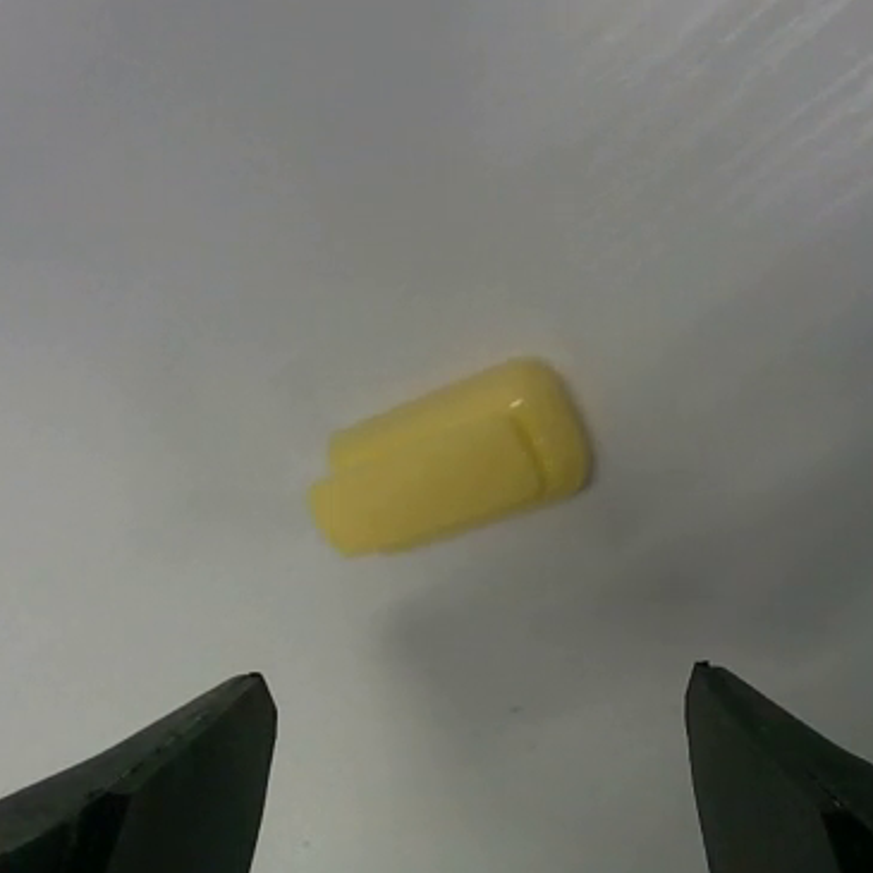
- Quick check: width of the yellow plastic highlighter? Measure in cm. Answer in JSON.
- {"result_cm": 2}
- Sanity check: how long is the yellow plastic highlighter really? Measure in cm. Answer in JSON.
- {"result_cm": 5}
- camera to the yellow plastic highlighter distance pls
Measure in cm. Answer in JSON.
- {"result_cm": 15}
